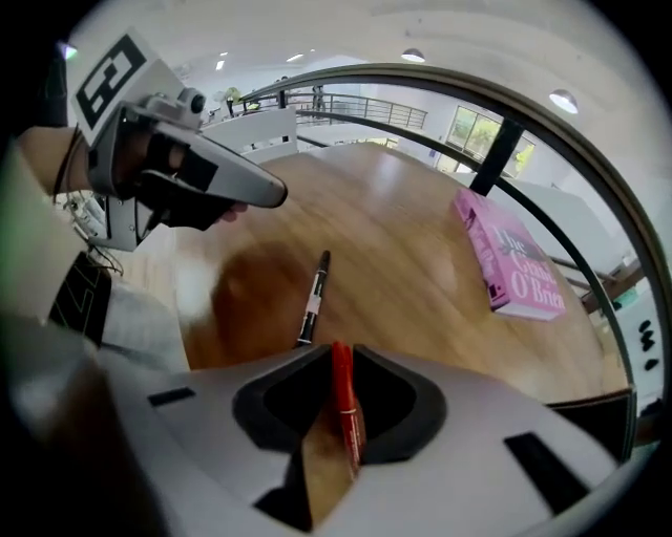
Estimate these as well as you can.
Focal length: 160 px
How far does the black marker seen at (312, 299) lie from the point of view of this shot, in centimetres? Approximately 13.2 centimetres.
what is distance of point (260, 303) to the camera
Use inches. Approximately 5.3 inches.
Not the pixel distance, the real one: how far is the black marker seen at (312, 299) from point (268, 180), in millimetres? Approximately 98 millimetres.
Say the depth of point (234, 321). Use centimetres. Approximately 12.2 centimetres.
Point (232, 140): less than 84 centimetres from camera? Yep.
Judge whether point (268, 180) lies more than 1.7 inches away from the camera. Yep.
